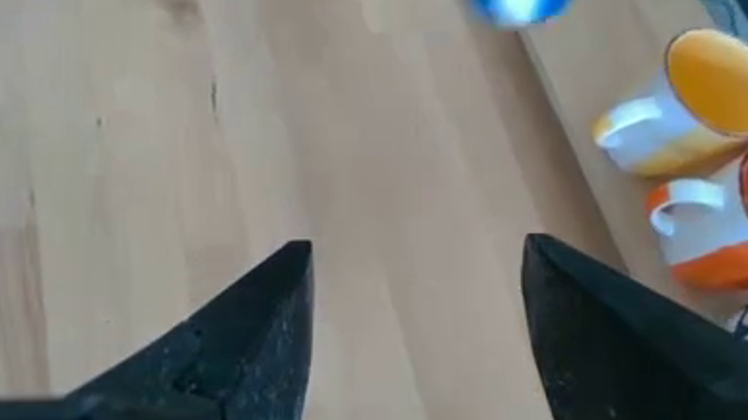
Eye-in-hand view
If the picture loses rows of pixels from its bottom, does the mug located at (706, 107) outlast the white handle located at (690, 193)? yes
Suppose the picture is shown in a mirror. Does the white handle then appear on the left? yes
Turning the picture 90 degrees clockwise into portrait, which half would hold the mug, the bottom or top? bottom
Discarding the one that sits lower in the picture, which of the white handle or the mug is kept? the mug
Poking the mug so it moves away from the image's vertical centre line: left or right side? left
